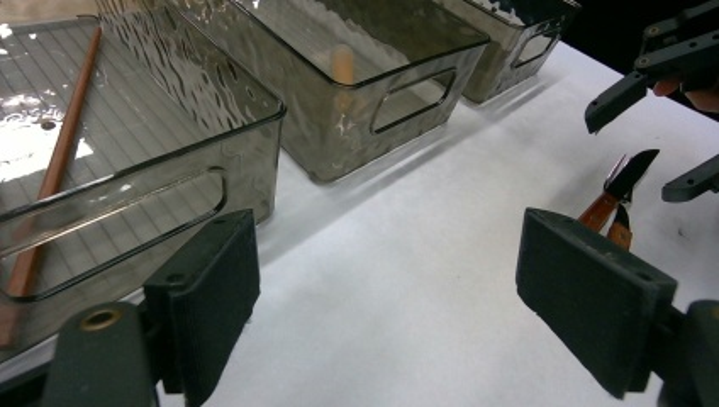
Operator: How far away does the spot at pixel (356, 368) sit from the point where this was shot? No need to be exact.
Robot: 0.17m
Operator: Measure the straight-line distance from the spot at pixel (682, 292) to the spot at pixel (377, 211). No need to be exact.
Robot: 0.22m
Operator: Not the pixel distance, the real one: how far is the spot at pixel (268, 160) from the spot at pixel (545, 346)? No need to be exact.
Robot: 0.18m
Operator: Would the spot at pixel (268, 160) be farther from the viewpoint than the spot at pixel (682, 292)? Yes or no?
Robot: No
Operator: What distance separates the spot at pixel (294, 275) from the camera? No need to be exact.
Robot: 0.20m
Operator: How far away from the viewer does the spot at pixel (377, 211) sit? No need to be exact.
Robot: 0.24m
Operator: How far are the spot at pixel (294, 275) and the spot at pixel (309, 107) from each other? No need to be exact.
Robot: 0.09m
